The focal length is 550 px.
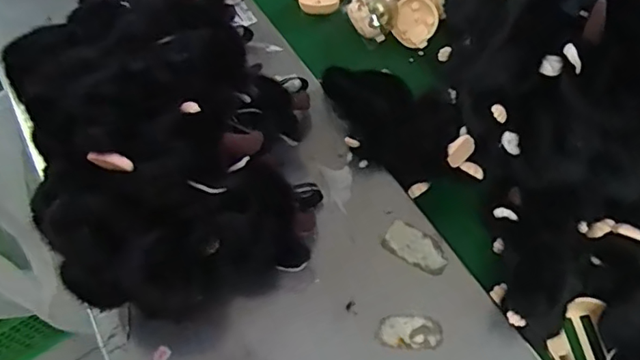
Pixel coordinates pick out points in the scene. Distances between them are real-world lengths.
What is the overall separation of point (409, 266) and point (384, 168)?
8.3cm

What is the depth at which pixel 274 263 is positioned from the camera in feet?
1.225

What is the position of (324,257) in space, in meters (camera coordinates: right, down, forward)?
(0.004, 0.055, 0.396)

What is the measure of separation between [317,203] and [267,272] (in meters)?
0.068

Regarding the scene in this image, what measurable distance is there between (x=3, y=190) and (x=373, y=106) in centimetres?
29.5

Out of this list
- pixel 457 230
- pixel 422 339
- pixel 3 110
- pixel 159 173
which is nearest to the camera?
pixel 159 173

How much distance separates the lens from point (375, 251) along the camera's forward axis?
1.301 ft

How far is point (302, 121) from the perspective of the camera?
0.451 m

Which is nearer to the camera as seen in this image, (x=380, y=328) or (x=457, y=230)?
(x=380, y=328)

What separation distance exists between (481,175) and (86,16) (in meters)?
0.305

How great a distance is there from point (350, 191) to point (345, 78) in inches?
4.06

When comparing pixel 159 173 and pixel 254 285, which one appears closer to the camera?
pixel 159 173

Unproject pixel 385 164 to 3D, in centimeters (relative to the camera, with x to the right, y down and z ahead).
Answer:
(5.2, -1.2, 42.9)

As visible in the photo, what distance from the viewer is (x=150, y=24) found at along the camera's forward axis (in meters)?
0.354

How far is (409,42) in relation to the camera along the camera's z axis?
0.524 metres

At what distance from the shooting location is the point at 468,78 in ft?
1.324

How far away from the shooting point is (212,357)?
36.7 cm

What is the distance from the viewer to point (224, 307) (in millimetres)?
383

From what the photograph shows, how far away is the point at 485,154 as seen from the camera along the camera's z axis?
40.9 centimetres

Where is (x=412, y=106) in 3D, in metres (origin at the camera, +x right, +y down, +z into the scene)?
(0.074, -0.058, 0.427)

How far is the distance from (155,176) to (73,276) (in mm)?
77

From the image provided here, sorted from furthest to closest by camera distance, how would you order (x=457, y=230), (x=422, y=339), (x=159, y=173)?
(x=457, y=230) > (x=422, y=339) > (x=159, y=173)
